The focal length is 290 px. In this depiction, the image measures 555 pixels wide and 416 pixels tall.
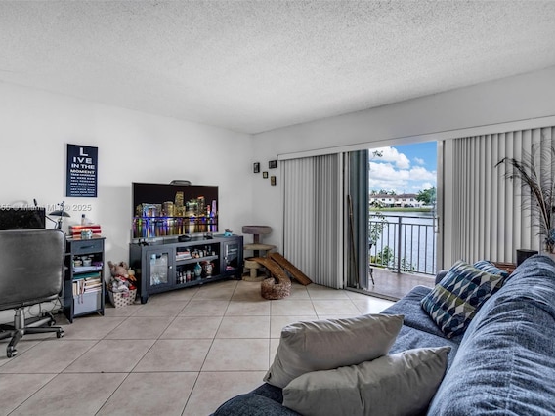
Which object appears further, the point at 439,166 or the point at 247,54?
the point at 439,166

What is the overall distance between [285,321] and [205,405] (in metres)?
1.28

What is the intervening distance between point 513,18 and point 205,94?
2.67 meters

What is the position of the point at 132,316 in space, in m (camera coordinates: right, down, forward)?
(-1.52, 1.14, 3.01)

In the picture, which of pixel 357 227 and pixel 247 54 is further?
pixel 357 227

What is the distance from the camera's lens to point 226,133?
4.74m

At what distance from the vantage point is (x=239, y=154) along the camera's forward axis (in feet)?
16.2

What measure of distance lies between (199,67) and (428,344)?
2.67 meters

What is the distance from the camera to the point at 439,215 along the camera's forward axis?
3.11 metres

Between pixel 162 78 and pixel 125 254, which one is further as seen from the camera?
pixel 125 254

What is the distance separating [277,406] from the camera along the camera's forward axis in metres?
0.81

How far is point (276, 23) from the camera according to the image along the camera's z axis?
1925mm

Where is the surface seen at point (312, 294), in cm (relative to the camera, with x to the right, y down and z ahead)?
(45, 113, 374)

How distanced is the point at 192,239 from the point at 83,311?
4.87 feet

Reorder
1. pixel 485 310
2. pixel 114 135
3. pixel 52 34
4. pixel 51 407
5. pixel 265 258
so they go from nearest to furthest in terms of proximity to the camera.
pixel 485 310 → pixel 51 407 → pixel 52 34 → pixel 114 135 → pixel 265 258

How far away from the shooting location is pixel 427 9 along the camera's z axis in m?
1.77

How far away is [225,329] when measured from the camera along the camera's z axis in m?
2.69

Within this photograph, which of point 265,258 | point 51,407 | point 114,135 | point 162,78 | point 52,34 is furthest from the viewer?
point 265,258

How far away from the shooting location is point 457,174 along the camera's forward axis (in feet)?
9.76

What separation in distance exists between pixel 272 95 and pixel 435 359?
2942 mm

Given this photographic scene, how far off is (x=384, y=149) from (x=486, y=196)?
170cm

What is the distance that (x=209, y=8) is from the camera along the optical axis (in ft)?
5.83

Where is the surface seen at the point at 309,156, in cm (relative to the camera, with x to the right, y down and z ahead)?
(47, -76, 426)
